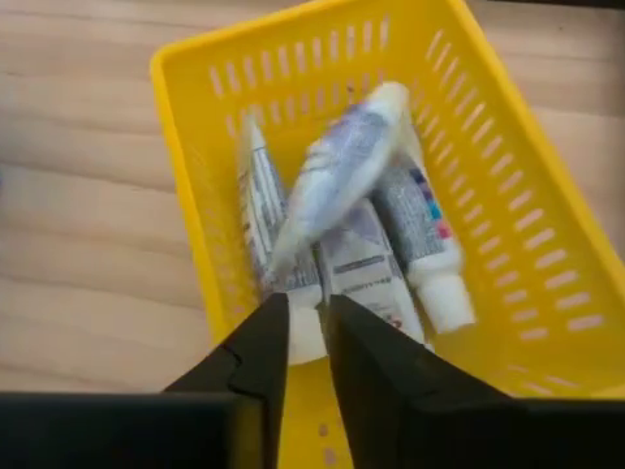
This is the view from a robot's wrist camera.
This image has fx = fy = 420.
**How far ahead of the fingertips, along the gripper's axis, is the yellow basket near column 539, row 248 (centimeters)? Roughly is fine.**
3

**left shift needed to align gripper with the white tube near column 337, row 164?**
No.

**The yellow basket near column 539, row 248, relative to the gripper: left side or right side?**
right

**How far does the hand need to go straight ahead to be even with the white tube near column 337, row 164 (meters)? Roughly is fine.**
0.06

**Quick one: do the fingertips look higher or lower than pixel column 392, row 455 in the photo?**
Higher.

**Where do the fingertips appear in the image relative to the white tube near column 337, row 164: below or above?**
Below.

